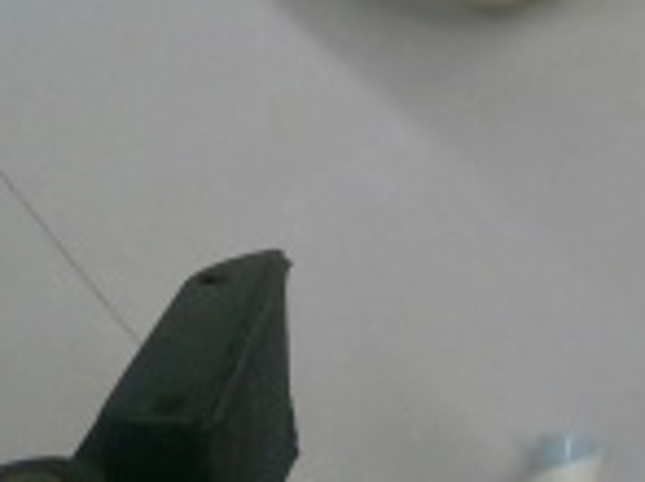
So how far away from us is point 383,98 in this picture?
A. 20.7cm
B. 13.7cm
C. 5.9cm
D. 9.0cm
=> A
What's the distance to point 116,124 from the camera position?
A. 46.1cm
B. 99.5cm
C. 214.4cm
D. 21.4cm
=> D
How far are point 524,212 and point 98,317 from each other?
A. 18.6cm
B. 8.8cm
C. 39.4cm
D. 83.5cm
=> B
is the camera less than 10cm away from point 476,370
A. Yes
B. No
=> B
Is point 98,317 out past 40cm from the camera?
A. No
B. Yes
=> A
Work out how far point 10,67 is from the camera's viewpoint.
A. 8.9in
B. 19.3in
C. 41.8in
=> A
